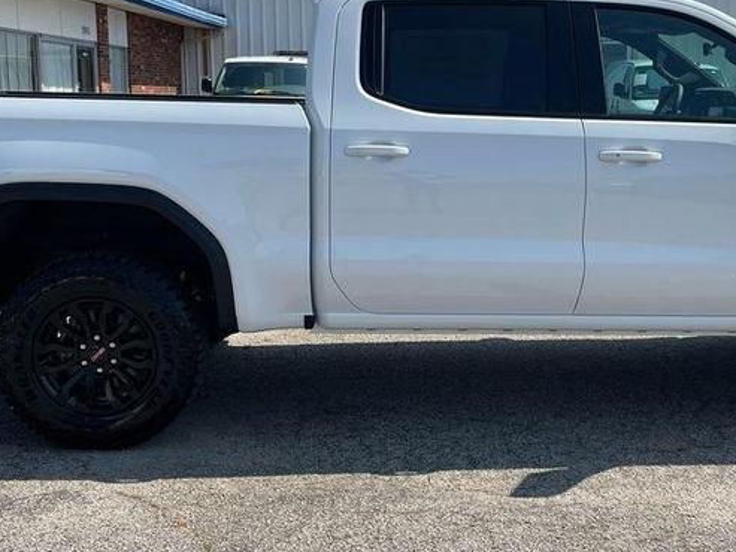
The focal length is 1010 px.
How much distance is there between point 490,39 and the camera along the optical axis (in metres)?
4.33

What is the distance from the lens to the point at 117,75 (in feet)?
62.0

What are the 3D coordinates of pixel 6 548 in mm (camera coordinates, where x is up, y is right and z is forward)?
(-912, -1205, 3597)

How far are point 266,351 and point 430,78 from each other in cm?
242

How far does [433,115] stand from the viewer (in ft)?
13.8

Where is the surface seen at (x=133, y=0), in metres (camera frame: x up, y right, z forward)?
(4.52, -3.81, 16.75)

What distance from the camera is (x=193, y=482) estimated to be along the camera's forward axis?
13.5ft

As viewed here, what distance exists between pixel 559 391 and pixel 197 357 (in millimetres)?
1865

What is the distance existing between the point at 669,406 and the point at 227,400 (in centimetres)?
220

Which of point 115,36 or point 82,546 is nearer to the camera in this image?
point 82,546

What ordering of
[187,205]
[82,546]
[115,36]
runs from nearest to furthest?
[82,546] < [187,205] < [115,36]

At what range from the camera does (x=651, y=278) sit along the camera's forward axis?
13.8ft

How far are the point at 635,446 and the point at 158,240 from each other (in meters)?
2.30

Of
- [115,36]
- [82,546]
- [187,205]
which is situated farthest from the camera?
[115,36]

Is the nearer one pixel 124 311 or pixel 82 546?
pixel 82 546

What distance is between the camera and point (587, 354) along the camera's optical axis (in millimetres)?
5846

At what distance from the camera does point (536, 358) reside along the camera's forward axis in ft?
18.9

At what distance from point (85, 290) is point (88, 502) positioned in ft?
2.88

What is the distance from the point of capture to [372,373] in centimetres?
556

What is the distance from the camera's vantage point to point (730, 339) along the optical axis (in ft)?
20.3

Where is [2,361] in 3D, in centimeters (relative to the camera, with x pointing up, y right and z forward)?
(-35, -149, 434)

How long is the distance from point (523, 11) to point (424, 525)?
7.30 ft
